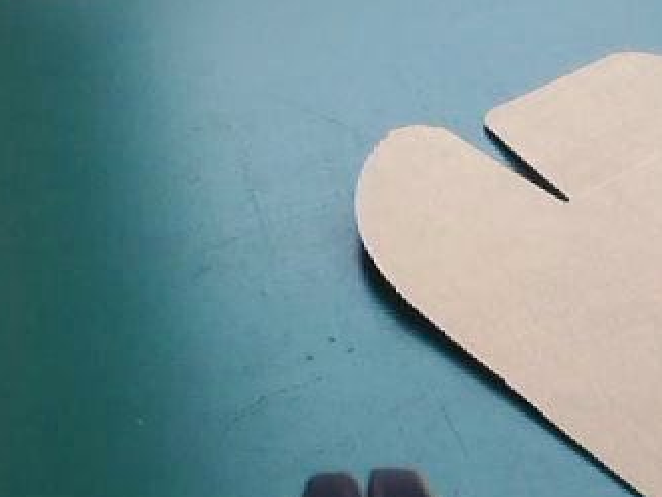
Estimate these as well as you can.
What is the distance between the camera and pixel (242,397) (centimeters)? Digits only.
37.8
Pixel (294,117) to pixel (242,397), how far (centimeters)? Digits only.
21.5
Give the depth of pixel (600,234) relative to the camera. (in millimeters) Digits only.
438
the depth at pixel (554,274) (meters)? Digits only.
0.419
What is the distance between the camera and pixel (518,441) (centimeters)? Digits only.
34.7
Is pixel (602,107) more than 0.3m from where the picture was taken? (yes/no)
Yes
